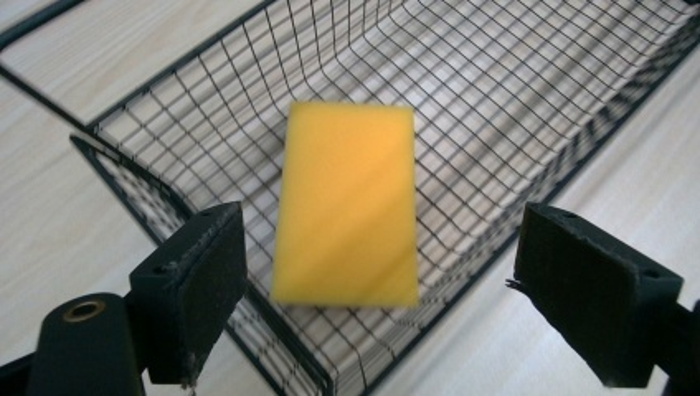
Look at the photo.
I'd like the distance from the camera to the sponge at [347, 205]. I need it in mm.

178 mm

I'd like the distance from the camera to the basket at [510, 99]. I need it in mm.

233 mm

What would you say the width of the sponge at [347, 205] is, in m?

0.068 m

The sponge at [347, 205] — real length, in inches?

4.2 in

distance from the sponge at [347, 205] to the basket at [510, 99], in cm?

13.7 cm

